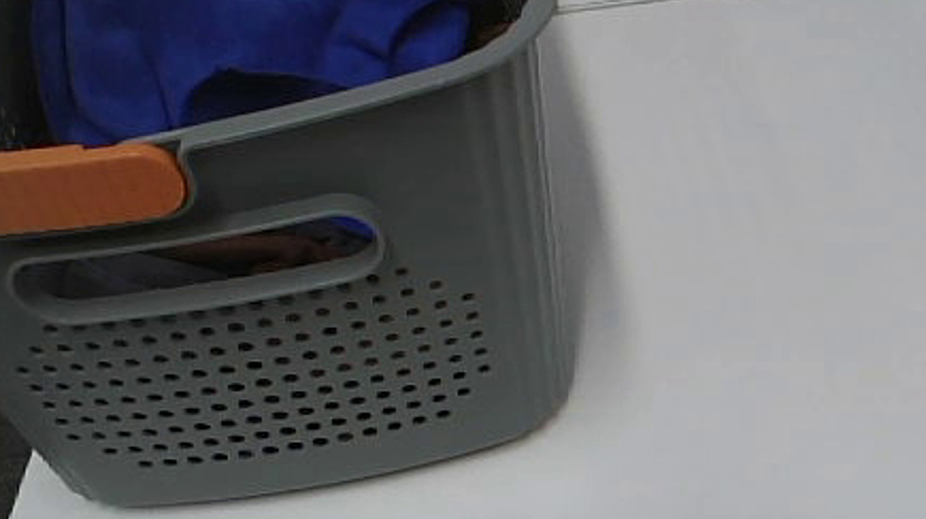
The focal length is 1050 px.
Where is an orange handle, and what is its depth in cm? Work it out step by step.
Position in the image: (32, 186)
Opposite edges: (24, 150), (31, 235)
Span in pixels = √((31 - 24)² + (235 - 150)²) = 85 px
Real span ≈ 2.6 cm
Depth = focal length × real span / span in pixels = 1050 × 2.6 / 85 = 32.1 cm
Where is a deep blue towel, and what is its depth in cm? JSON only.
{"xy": [245, 30], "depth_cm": 56.3}
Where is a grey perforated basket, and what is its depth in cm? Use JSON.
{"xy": [299, 358], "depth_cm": 39.0}
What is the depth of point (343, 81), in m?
0.558
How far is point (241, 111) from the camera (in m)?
0.472
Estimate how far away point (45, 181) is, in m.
0.306
